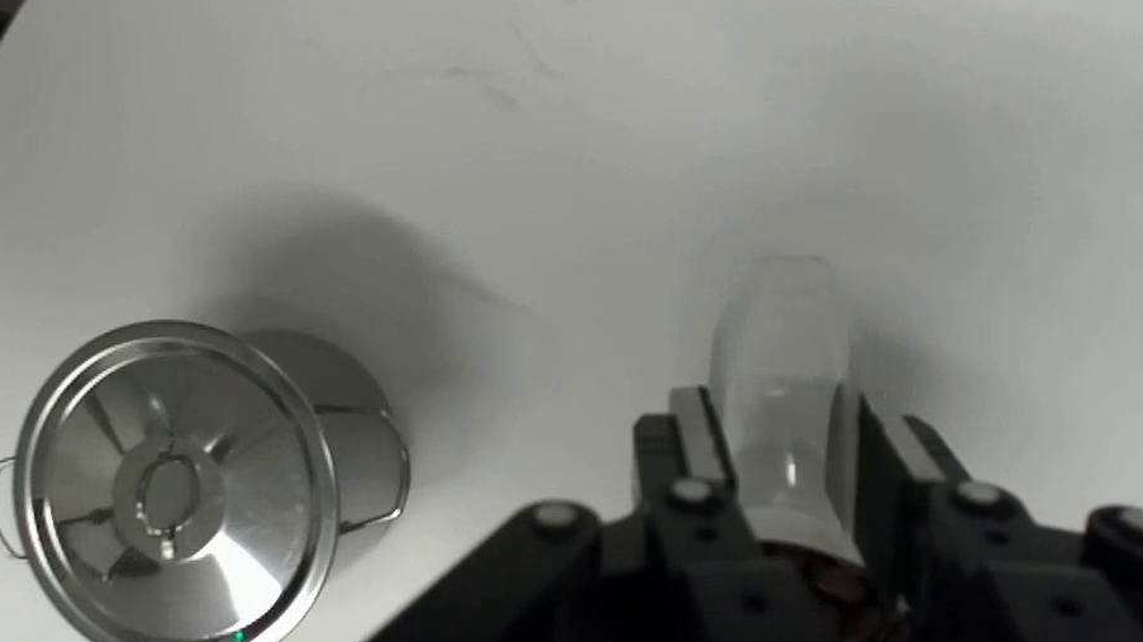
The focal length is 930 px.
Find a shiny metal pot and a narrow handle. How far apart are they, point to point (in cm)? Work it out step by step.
Shiny metal pot: pixel (200, 445), depth ≈ 25.7 cm
Narrow handle: pixel (324, 410), depth ≈ 27.8 cm
Difference in the image plane ≈ 2.9 cm
Depth difference = 27.8 − 25.7 = 2.1 cm
Straight-line distance = √(difference in the image plane² + depth difference²) = √(2.9² + 2.1²) = 3.6 cm
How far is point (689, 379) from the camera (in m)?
0.304
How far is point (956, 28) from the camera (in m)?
0.281
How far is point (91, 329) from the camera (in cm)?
33.4
